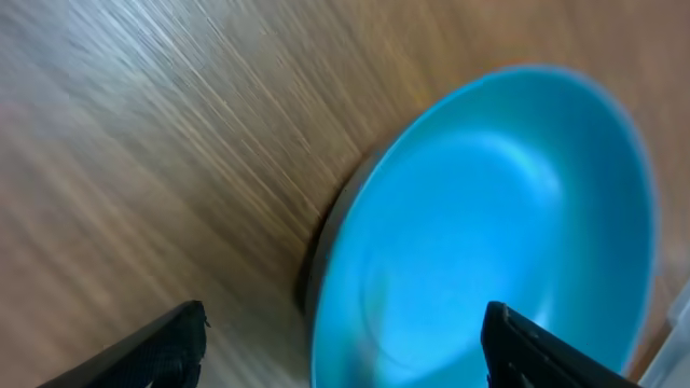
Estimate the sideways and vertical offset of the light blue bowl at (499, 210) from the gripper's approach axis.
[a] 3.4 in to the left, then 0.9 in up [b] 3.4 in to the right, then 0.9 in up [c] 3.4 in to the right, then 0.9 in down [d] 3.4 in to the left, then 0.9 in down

[c] 3.4 in to the right, then 0.9 in down

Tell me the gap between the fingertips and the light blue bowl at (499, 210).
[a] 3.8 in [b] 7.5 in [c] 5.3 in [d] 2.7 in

[c] 5.3 in

